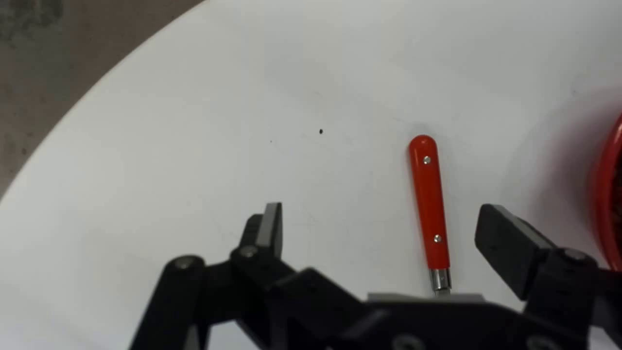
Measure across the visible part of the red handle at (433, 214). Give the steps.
Real span ≈ 1.6 cm
Edge pixels: (418, 217), (444, 213)
Span in the image = √((444 - 418)² + (217 - 213)²) = 26 px
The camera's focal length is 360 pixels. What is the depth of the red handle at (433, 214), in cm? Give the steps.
Depth = focal length × real span / span in the image = 360 × 1.6 / 26 = 22.2 cm
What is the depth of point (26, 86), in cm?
106.5
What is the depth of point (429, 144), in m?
0.231
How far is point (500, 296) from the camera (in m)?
0.237
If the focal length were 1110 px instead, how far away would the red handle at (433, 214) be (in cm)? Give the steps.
Depth = focal length × real span / span in the image = 1110 × 1.6 / 26 = 68.3 cm
